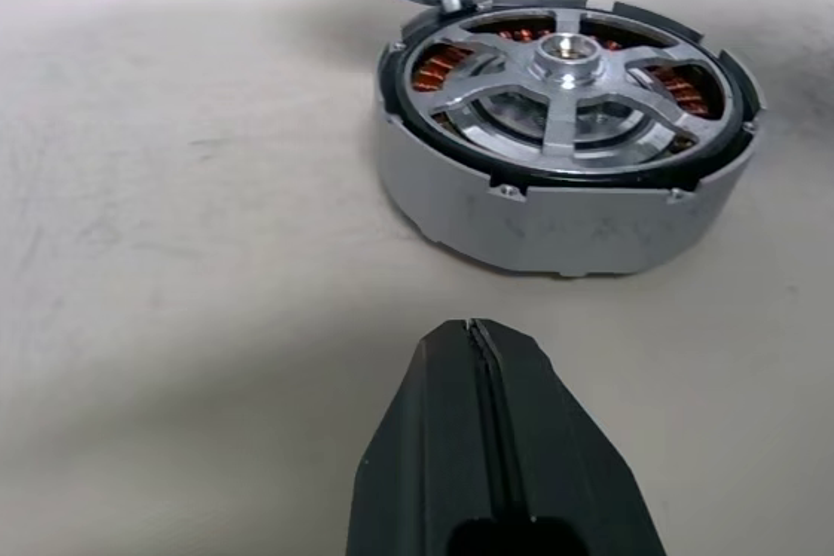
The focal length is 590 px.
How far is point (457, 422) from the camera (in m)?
0.068
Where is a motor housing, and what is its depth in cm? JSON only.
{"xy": [553, 214], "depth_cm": 11.9}
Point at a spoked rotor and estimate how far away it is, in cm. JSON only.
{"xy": [568, 86], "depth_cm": 14.5}
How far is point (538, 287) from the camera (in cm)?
13.7
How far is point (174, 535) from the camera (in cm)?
10.0
